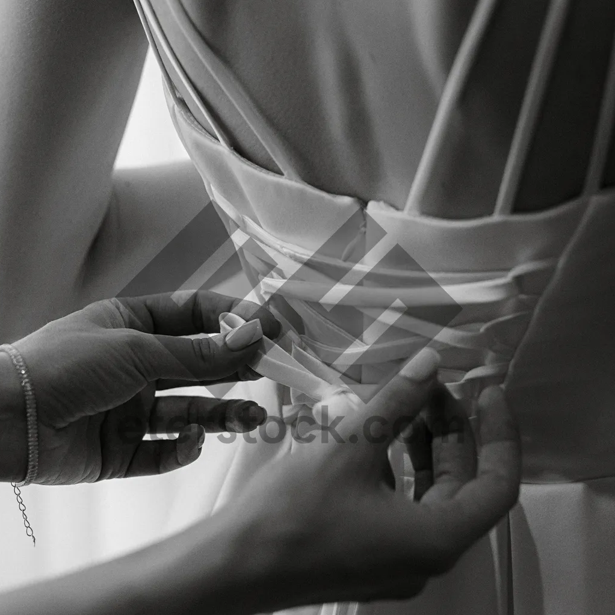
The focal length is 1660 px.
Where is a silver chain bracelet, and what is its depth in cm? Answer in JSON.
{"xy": [29, 431], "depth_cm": 81.2}
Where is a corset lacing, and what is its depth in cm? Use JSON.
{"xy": [382, 313], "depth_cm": 66.9}
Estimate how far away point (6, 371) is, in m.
0.799
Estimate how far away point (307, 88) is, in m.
0.628
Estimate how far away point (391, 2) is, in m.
0.591
